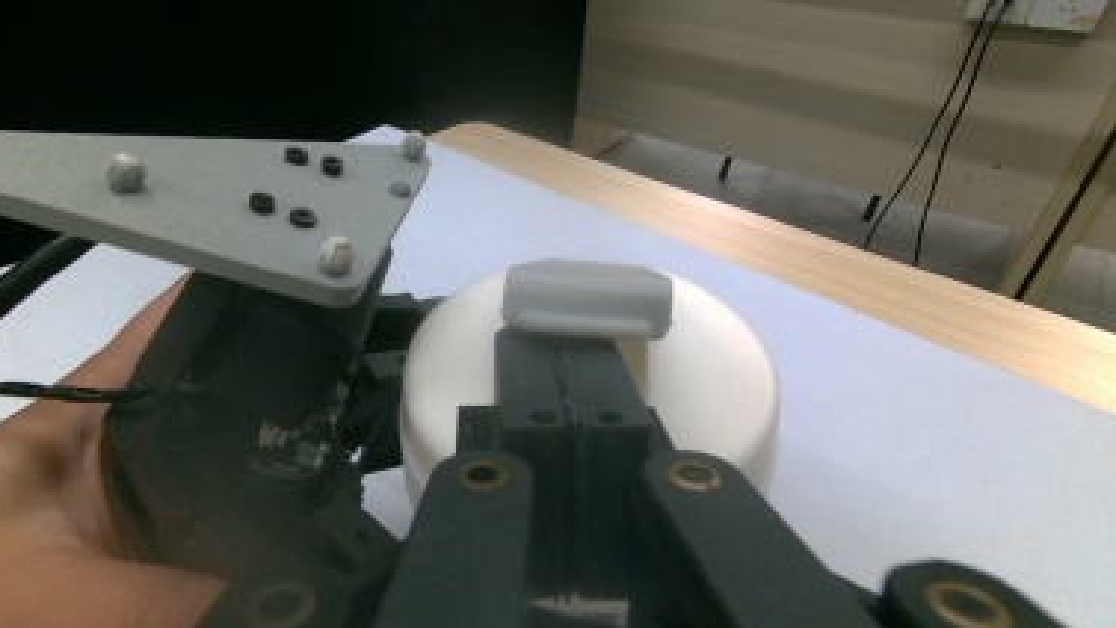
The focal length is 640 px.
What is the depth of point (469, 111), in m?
1.137
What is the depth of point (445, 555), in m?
0.058
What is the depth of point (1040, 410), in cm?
27.2
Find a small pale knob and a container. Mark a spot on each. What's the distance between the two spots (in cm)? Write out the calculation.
Small pale knob: at (590, 291), depth ≈ 10.0 cm
Container: at (706, 377), depth ≈ 11.8 cm
Offset across the image ≈ 2.8 cm
Depth offset = 11.8 - 10.0 = 1.8 cm
Straight-line distance = √(offset across the image² + depth offset²) = √(2.8² + 1.8²) = 3.3 cm
